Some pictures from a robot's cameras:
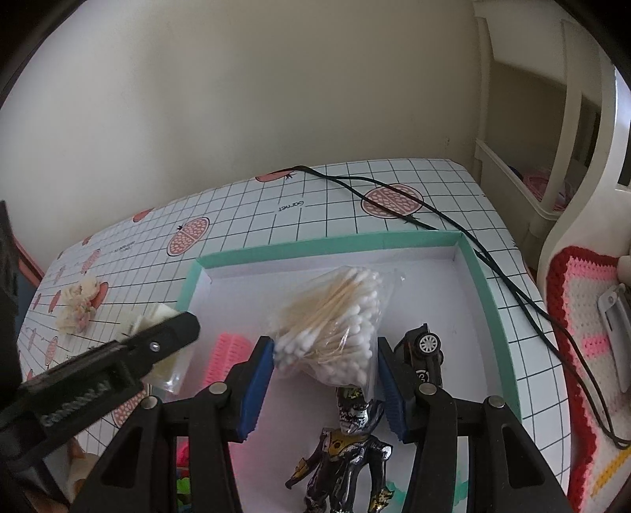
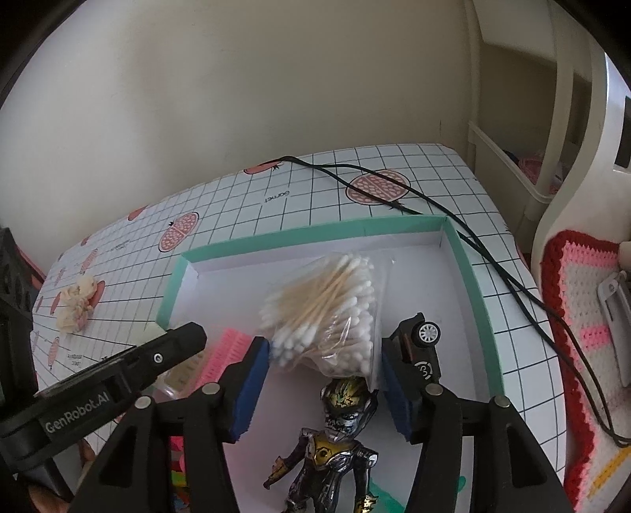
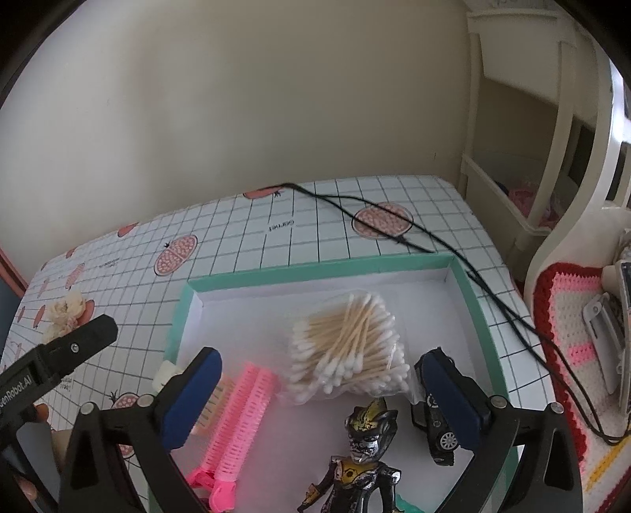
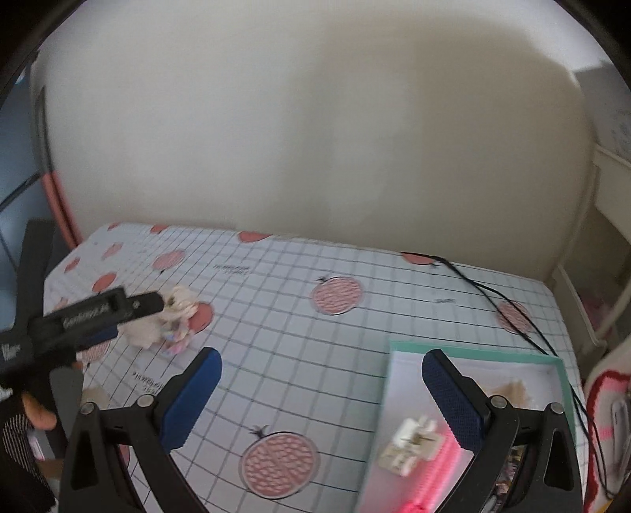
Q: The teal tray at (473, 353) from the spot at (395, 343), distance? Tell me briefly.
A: 8.8cm
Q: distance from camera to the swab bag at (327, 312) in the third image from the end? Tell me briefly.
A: About 12.4cm.
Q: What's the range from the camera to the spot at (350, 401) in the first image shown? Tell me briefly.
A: 10.5cm from the camera.
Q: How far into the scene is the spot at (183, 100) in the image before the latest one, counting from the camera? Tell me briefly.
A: Roughly 27.1cm.
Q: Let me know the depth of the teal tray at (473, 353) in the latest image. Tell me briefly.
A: Its depth is about 20.2cm.
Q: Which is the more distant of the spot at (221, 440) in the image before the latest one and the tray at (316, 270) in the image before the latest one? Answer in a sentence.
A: I think the tray at (316, 270) in the image before the latest one.
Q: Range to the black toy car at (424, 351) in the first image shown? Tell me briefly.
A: The depth is 11.4cm.
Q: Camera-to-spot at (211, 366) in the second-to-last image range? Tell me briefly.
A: Roughly 8.8cm from the viewpoint.
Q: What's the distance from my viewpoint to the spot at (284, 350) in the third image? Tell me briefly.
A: It's 17.3cm away.
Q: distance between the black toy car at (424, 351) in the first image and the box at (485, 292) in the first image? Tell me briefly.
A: Looks like 6.5cm.
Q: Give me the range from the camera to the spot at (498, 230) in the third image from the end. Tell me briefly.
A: About 17.4cm from the camera.
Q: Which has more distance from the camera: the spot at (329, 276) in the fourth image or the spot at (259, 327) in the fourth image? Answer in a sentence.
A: The spot at (329, 276) in the fourth image is more distant.
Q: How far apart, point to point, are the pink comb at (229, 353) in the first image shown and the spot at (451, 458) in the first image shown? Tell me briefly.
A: Roughly 13.8cm in a straight line.
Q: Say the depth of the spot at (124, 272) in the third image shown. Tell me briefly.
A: Depth: 27.1cm.
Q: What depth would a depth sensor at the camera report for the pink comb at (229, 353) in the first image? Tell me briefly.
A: Roughly 14.4cm from the viewpoint.
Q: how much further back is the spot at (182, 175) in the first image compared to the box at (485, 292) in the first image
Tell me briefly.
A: I'd say 28.2cm.
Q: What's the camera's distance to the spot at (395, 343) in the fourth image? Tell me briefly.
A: Looks like 21.2cm.
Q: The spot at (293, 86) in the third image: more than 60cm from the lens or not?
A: No
